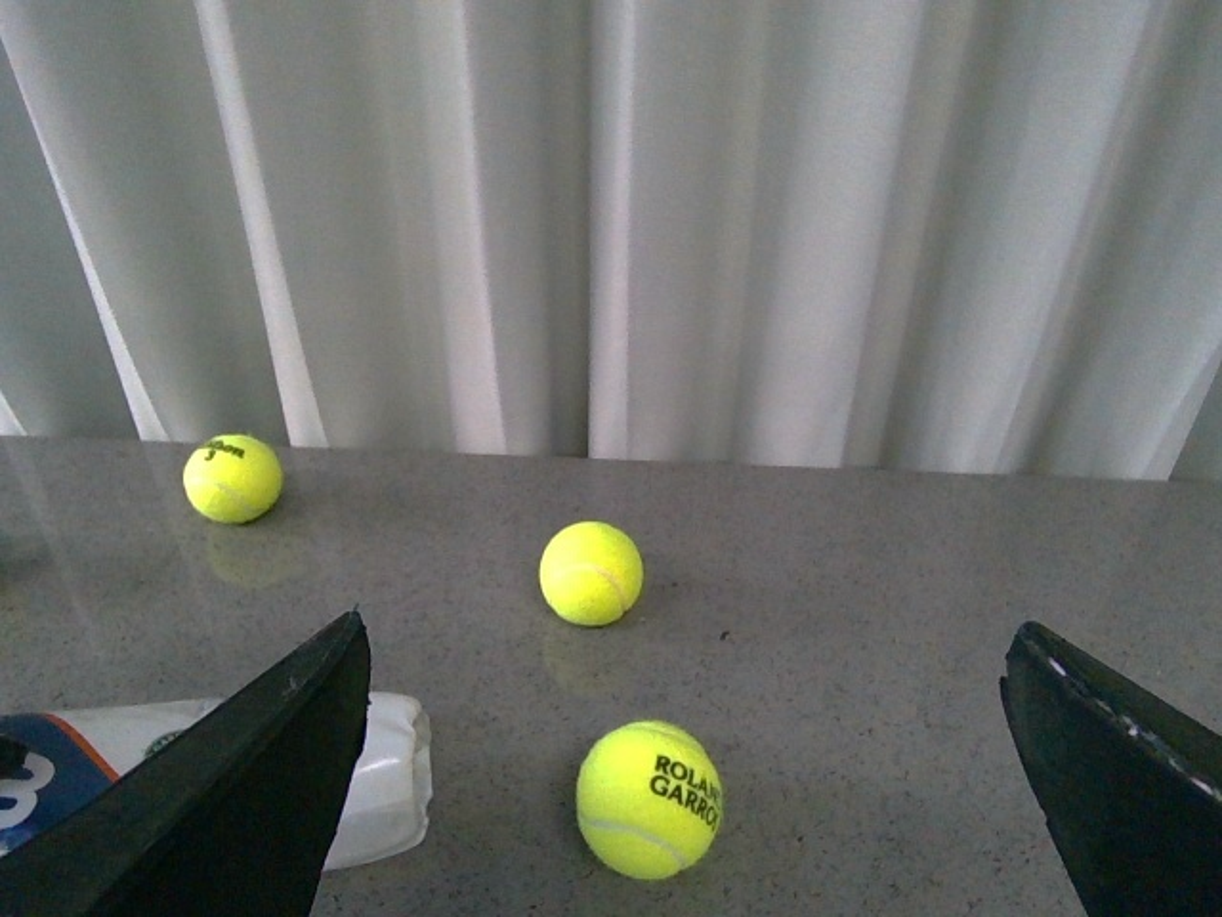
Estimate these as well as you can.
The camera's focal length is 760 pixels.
Input: From this photo, how wide is the ball located at <652, 801>? Give it in cm. Digits only.
Output: 6.7
Input: Find the distance between the ball located at <652, 801> and the camera. Give it in cm. Digits only.
Output: 33.3
